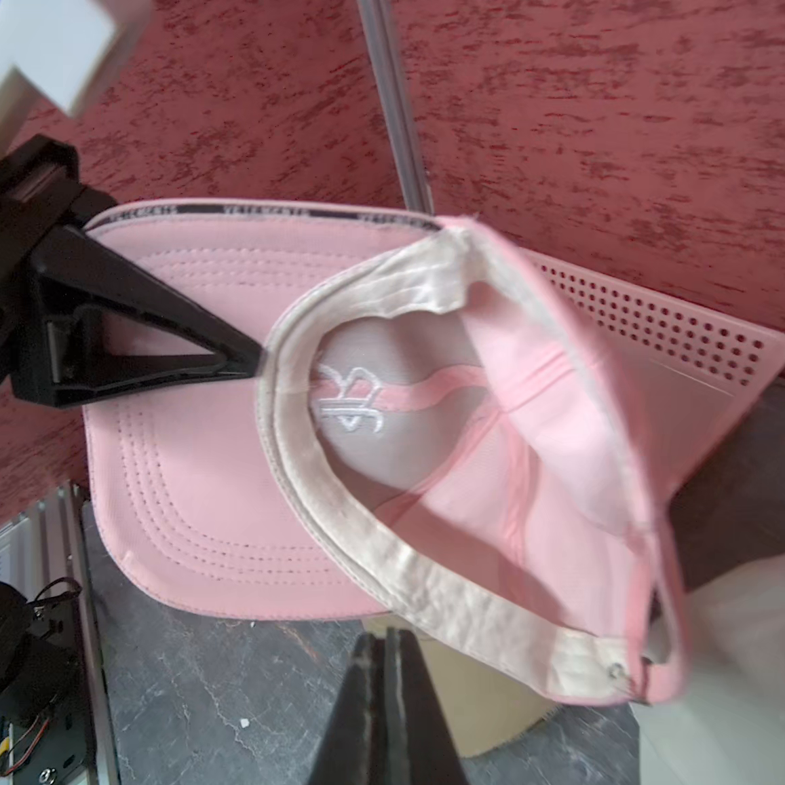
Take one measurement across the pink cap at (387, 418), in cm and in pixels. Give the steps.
True size ≈ 16.5 cm
Edge pixels: (381, 611), (395, 211)
Size in pixels = √((395 - 381)² + (611 - 211)²) = 400 px
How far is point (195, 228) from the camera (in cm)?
15.1
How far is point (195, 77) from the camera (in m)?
0.58
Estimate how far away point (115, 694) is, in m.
0.46
